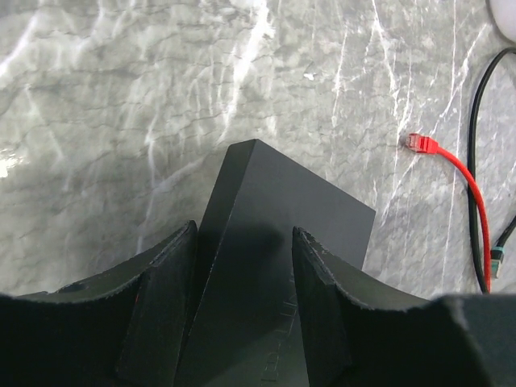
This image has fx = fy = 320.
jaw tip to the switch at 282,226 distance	0.7 inches
